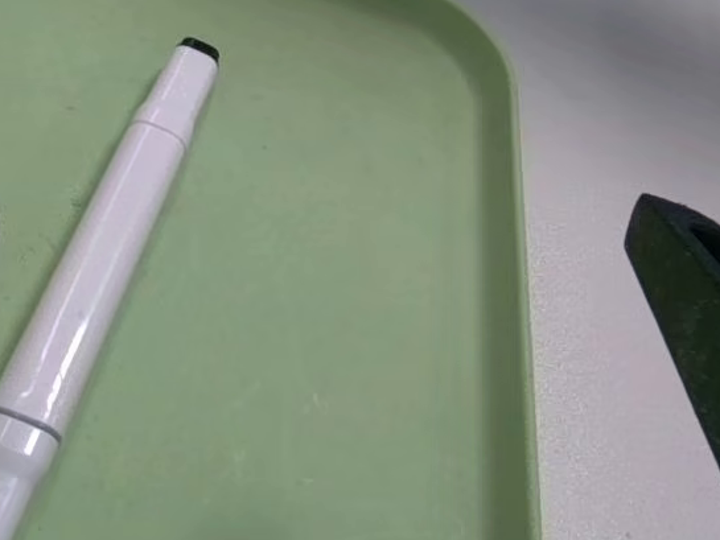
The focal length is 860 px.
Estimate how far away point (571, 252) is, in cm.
24.7
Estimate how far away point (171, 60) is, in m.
0.226
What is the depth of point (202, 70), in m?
0.224
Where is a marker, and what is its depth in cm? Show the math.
Location: (72, 320)
Edge pixels: (32, 316), (102, 348)
Apparent size = sqrt((102 - 32)^2 + (348 - 316)^2) = 77 px
Real size: about 1.6 cm
Depth = focal length * real size / apparent size = 860 * 1.6 / 77 = 17.9 cm
